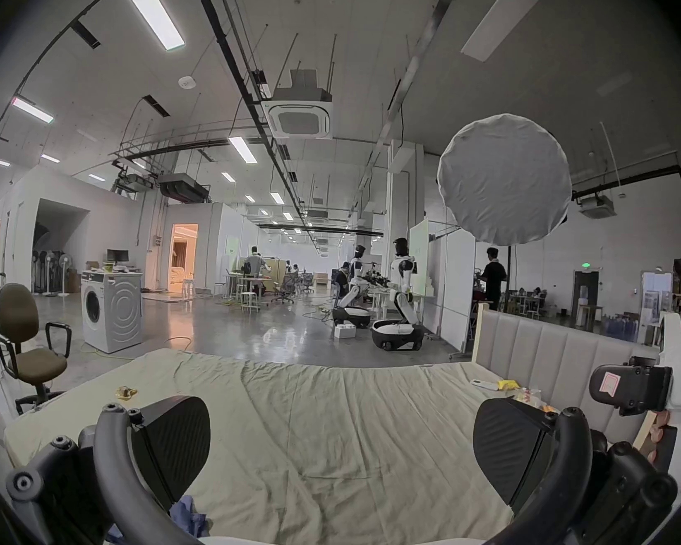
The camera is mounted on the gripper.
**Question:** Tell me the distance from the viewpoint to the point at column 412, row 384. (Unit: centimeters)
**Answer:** 101.7

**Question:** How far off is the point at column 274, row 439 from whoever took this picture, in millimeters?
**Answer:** 566

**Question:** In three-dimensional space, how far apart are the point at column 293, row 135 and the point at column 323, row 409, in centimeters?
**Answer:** 400.4

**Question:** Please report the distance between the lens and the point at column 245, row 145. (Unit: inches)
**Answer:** 159.4

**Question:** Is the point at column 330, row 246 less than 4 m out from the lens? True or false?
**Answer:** False

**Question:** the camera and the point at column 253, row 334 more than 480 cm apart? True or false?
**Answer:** False

